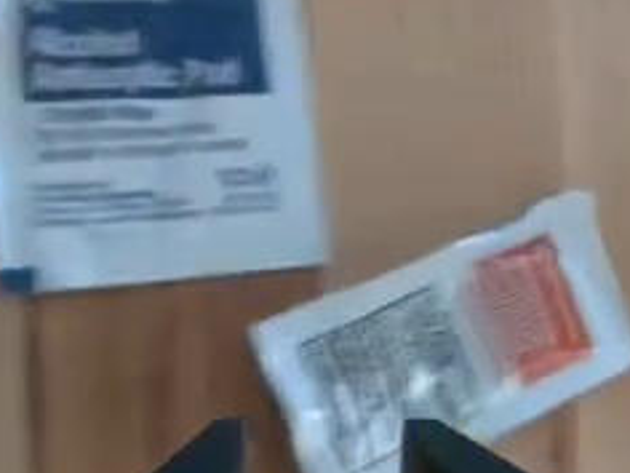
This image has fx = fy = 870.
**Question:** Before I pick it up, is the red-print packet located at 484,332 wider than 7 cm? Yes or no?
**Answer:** no

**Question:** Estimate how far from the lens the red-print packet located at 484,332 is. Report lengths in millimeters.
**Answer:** Maybe 139 mm.

